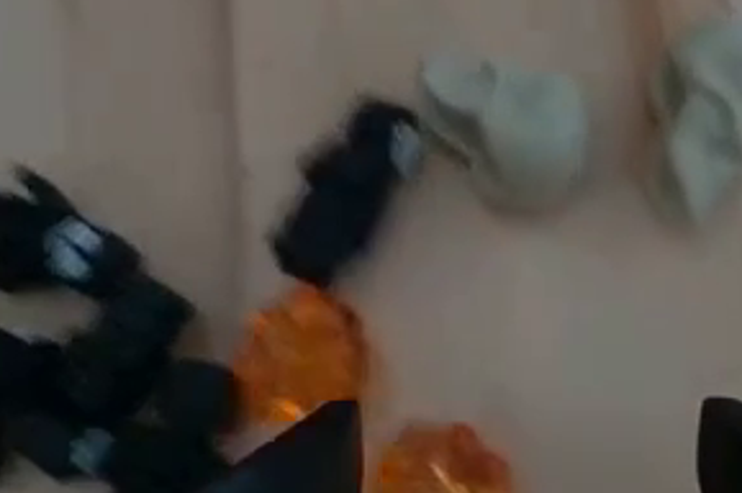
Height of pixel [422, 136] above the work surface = 0 centimetres
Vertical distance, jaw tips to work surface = 3 centimetres
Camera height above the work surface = 14 centimetres
